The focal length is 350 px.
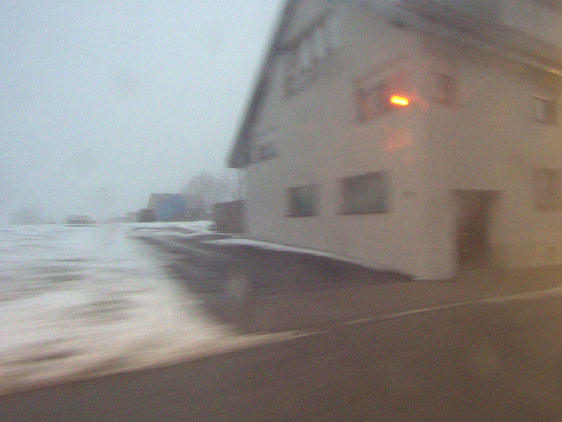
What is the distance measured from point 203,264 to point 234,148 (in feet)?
30.5

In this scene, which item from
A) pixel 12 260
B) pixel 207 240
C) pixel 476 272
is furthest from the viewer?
pixel 207 240

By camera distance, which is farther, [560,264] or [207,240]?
[207,240]

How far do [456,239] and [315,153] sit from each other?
520 cm

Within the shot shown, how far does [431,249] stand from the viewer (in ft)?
27.5

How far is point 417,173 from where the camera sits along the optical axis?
849 centimetres

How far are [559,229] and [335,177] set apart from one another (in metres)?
7.56

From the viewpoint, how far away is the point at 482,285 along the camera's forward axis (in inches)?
305

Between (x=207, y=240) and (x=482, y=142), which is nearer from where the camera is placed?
(x=482, y=142)

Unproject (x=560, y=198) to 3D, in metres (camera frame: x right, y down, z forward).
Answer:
(9.28, -0.40, 11.78)

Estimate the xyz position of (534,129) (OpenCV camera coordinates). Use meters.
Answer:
(7.96, -2.46, 11.13)

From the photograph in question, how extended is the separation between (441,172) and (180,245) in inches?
411

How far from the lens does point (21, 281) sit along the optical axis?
5.67 meters

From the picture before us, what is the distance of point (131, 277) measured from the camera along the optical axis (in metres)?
6.93

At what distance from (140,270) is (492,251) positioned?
9740mm

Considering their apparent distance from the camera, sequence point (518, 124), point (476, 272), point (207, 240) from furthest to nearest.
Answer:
point (207, 240), point (518, 124), point (476, 272)

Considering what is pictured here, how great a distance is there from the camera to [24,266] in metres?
6.86

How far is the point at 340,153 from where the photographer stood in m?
11.0

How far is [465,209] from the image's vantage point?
990 cm

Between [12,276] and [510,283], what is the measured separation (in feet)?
33.4

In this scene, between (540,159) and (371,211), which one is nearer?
(371,211)

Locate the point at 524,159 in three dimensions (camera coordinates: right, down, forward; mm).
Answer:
(7376, -1503, 10699)

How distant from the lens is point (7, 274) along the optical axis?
5966mm
